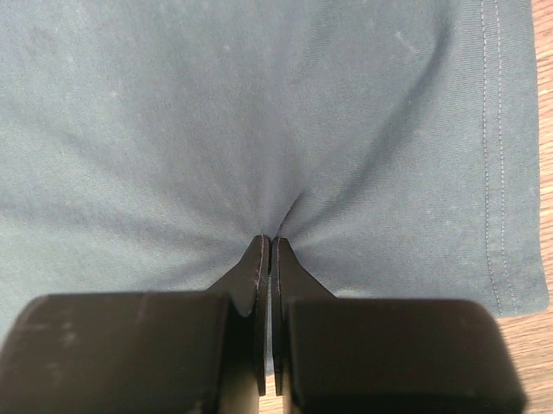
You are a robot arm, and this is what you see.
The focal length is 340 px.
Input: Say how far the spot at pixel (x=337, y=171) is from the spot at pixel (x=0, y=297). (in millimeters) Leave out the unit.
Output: 175
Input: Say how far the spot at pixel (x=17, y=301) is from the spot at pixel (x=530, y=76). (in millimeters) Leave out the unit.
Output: 248
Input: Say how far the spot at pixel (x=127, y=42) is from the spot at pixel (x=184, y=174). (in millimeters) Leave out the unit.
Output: 56
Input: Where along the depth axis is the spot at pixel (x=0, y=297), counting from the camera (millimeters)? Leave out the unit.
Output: 167
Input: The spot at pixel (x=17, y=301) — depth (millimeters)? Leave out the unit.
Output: 166
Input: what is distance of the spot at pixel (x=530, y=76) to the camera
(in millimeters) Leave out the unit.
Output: 127
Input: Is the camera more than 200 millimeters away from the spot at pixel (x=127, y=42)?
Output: no
